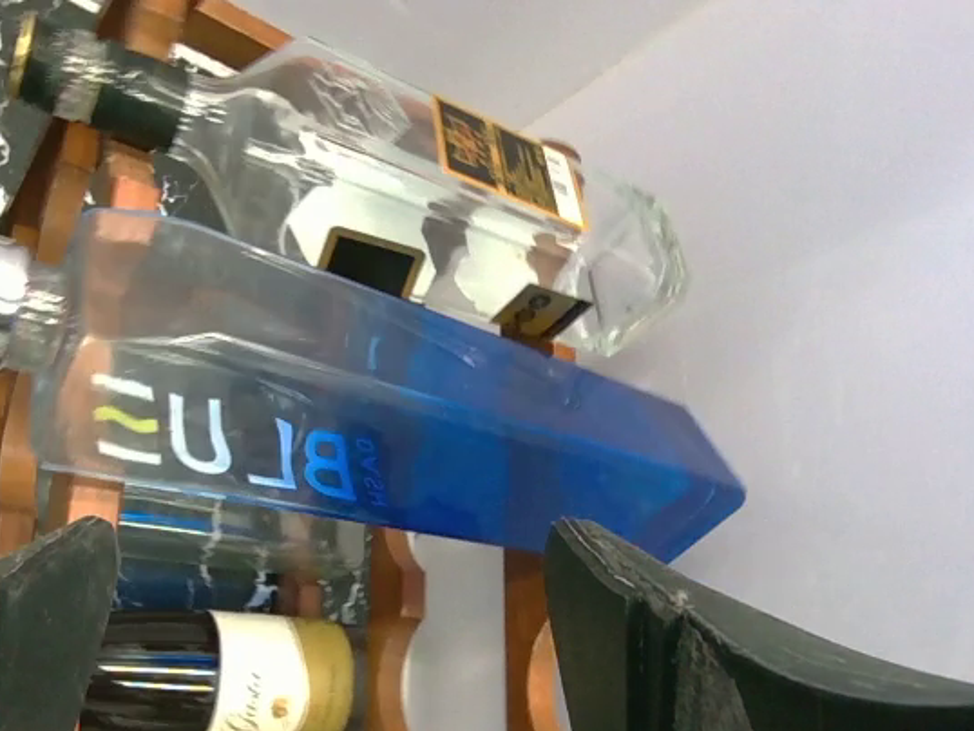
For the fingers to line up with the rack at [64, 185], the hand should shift 0.13 m to the left.
